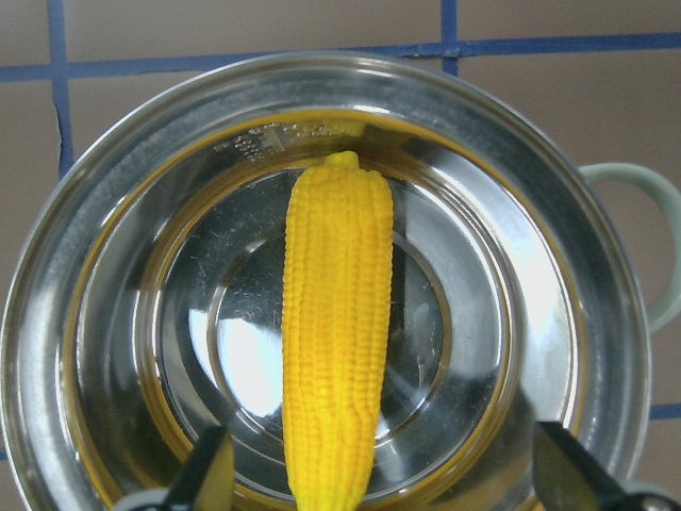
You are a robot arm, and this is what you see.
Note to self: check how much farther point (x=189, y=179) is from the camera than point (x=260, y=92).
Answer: Approx. 1.1 inches
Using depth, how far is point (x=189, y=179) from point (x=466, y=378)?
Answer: Approx. 6.6 inches
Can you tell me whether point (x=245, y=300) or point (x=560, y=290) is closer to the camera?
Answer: Point (x=560, y=290)
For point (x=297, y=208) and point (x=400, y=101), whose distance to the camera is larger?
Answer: Point (x=297, y=208)
